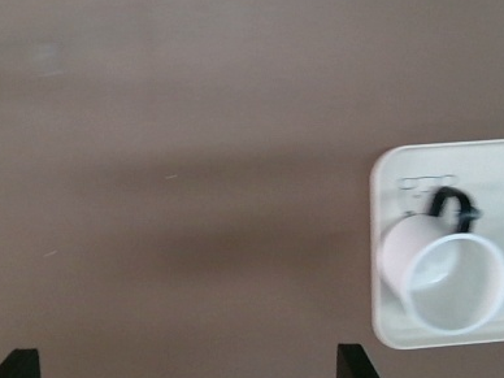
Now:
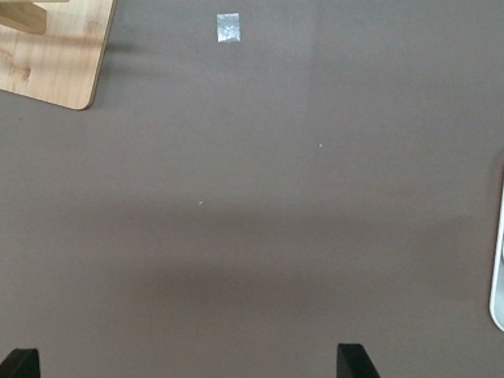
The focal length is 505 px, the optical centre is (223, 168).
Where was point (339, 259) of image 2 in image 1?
[210, 294]
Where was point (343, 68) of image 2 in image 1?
[183, 89]
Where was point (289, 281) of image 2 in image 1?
[159, 324]
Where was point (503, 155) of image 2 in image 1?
[368, 163]
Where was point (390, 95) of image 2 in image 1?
[239, 113]
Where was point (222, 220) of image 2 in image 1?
[76, 270]
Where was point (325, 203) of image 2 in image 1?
[185, 238]
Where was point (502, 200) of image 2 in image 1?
[371, 213]
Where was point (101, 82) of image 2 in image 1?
out of view
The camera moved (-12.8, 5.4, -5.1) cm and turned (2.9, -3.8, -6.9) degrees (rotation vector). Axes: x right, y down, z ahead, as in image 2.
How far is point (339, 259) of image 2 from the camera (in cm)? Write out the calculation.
In image 1: (210, 294)
Lens distortion: small
With the camera's turn undone = (210, 294) rotated by (-2.9, 3.8, 6.9) degrees = (227, 321)
Shift in x = 227 − 339 = -112 px
Pixels from centre = 227 − 223 = 4 px
Depth = (focal length × move right − pixels from centre × move ahead) / shift = (505 × (-12.8) − 4 × (-5.1)) / (-112) = (-6464 − (-20.4)) / (-112) = -6443.6 / (-112) = 57.5 cm
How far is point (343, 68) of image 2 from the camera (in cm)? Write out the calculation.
In image 1: (183, 89)
Lens distortion: small
With the camera's turn undone = (183, 89) rotated by (-2.9, 3.8, 6.9) degrees = (225, 113)
Shift in x = 225 − 343 = -118 px
Pixels from centre = 225 − 223 = 2 px
Depth = (focal length × move right − pixels from centre × move ahead) / shift = (505 × (-12.8) − 2 × (-5.1)) / (-118) = (-6464 − (-10.2)) / (-118) = -6453.8 / (-118) = 54.7 cm
